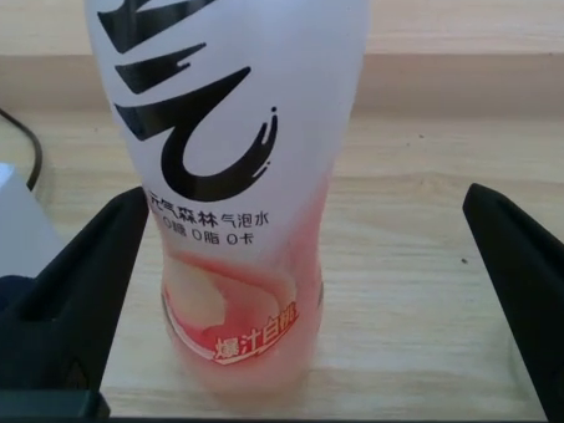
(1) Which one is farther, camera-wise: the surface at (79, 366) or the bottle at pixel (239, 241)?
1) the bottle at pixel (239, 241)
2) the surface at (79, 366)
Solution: 1
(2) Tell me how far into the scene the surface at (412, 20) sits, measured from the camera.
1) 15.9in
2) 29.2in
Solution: 1
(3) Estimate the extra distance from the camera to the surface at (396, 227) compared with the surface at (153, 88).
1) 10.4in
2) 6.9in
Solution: 2
